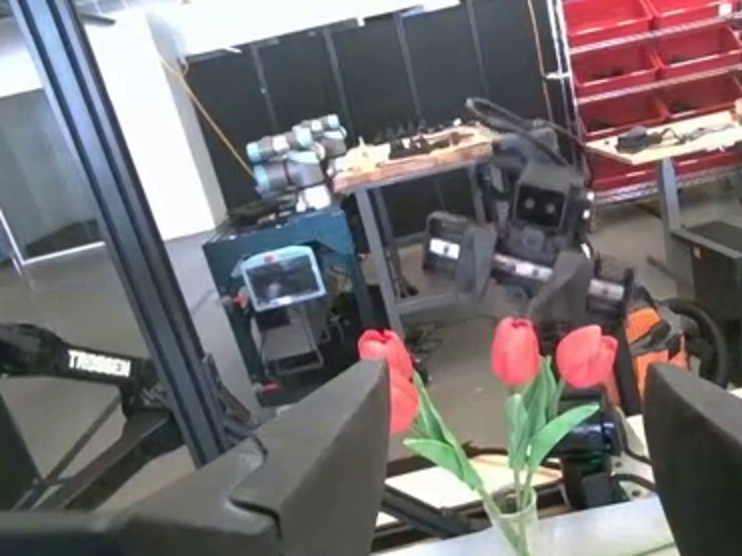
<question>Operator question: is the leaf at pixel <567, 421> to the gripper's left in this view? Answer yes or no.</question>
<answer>no</answer>
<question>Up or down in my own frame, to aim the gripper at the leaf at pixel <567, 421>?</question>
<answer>down</answer>
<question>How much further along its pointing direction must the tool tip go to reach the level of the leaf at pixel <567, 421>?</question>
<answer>338 mm</answer>
